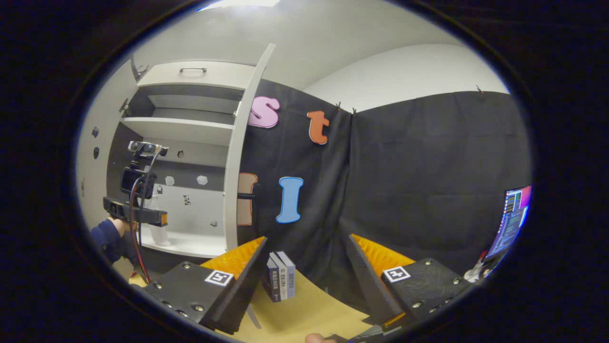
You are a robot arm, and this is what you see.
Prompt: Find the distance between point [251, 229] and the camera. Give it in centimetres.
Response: 72.1 cm

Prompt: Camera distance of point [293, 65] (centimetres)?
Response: 136.1 cm

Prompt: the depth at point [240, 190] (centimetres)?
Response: 70.5 cm

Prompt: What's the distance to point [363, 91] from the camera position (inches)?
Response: 43.6 in

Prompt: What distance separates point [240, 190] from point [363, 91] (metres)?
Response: 1.327 m

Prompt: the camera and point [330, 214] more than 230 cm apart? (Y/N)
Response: N

